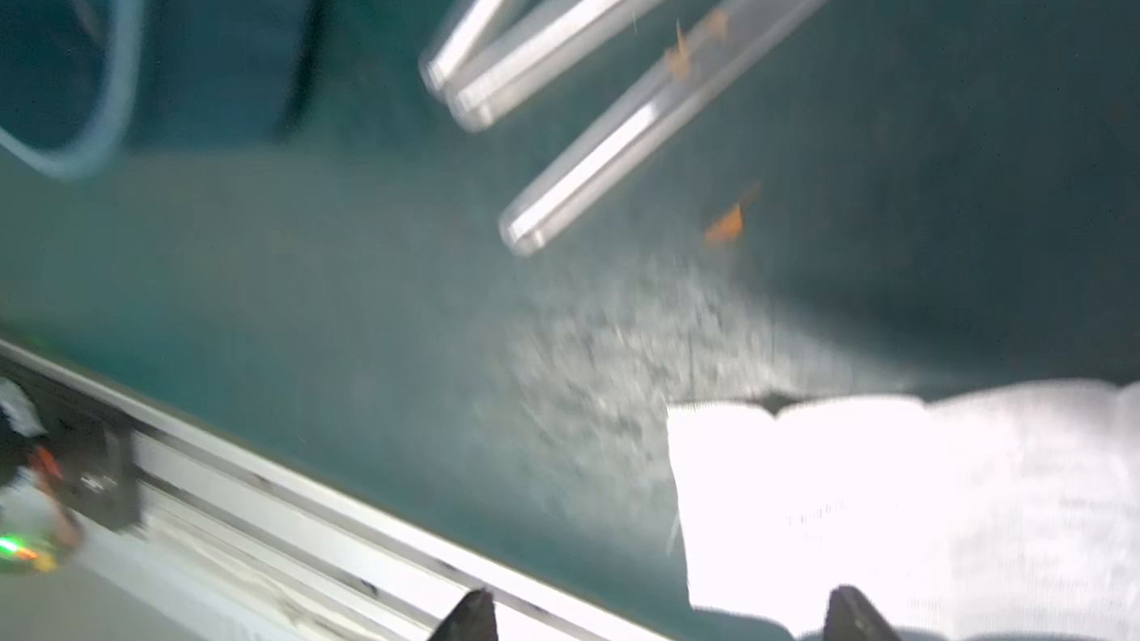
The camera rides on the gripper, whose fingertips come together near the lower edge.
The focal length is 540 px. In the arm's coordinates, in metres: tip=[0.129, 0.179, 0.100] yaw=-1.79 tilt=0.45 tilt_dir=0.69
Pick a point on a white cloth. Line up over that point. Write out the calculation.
White cloth: pixel (1138, 519)
Going straight down, the gripper lands at: (753, 426)
Offset right in the image ≈ 0.104 m
Offset up in the image ≈ -0.010 m
Image right, in the arm's axes = (cos(yaw), sin(yaw)) = (cos(-1.79), sin(-1.79)) = (-0.217, -0.976)
Image up, in the arm's axes = (-sin(yaw), cos(yaw)) = (0.976, -0.217)
Move = offset right × image right + offset up × image up = 0.104 × (-0.217, -0.976) + (-0.010) × (0.976, -0.217) = (-0.032, -0.099) m
Goal = tip + move = (0.129, 0.179) + (-0.032, -0.099) = (0.097, 0.080) m
Length of the move = √((-0.032)² + (-0.099)²) = 0.104 m
Lined up to begin with (within 0.02 m)? 0.104 ≥ 0.02, so no
